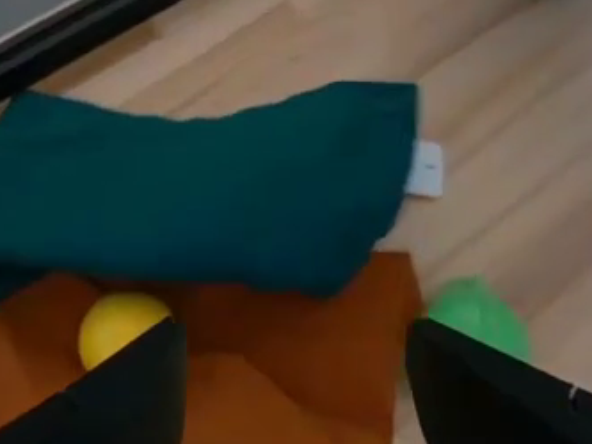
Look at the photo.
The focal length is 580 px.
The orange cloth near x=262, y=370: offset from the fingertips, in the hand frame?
Left: 0.4 centimetres, down: 9.1 centimetres, forward: 14.0 centimetres.
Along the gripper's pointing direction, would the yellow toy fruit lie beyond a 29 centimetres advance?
No.
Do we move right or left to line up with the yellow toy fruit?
Left.
